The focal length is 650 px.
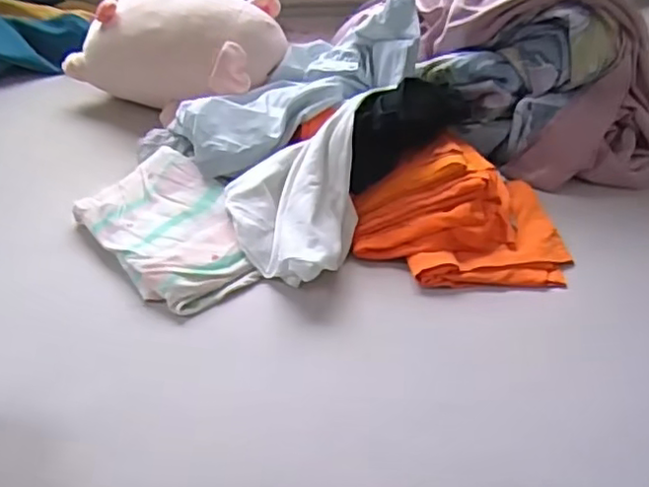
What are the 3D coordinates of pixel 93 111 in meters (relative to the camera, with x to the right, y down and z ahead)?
(-0.426, -0.243, 1.193)

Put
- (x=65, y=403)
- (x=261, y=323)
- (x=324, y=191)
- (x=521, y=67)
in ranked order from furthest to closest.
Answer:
(x=521, y=67) → (x=324, y=191) → (x=261, y=323) → (x=65, y=403)

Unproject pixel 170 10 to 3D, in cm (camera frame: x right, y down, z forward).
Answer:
(-24.6, -37.1, 103.1)

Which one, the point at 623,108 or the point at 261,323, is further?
the point at 623,108

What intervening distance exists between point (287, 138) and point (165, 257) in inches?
10.91

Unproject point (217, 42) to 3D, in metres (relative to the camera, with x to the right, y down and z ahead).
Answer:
(-0.173, -0.325, 1.049)

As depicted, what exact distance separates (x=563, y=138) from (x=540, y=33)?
0.169 m

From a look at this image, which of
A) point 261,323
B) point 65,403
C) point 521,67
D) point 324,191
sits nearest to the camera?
point 65,403

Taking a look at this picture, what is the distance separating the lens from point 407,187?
35.47 inches

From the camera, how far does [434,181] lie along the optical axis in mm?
902

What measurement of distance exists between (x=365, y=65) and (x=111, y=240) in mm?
500

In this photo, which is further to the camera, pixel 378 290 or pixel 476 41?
pixel 476 41

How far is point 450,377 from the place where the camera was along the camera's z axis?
2.524ft

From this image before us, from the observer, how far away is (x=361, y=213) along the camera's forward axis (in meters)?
0.900

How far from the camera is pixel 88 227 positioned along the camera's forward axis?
0.880 metres

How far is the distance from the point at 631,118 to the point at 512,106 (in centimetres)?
19.0

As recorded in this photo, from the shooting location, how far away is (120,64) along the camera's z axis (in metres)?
1.092

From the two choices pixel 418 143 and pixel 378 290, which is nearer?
pixel 378 290

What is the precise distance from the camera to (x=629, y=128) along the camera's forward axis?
104.3 cm

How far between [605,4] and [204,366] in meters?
0.799

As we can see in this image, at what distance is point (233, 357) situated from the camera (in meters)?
0.744

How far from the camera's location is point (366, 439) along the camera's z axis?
0.705 metres

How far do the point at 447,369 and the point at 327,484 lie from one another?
0.200m
